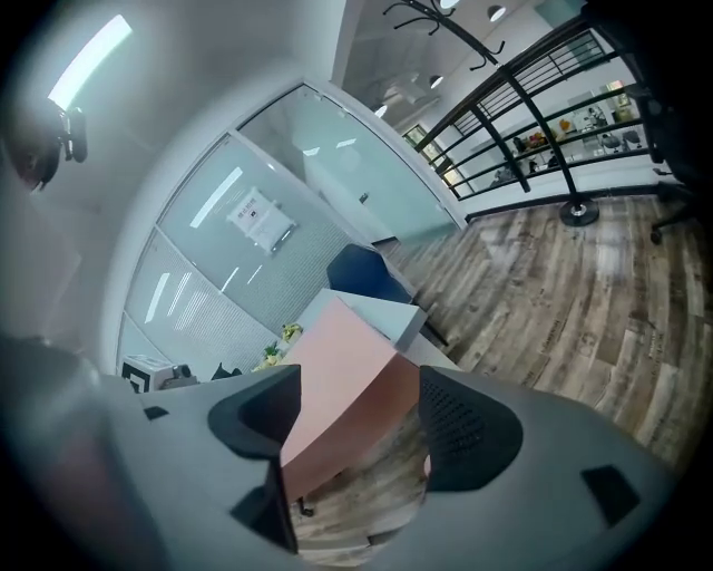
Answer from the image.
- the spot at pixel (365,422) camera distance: 4.8 in
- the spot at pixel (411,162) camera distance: 55.1 in
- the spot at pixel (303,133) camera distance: 65.0 in
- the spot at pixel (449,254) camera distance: 60.1 in
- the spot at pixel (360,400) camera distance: 4.7 in
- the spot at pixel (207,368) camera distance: 49.8 in
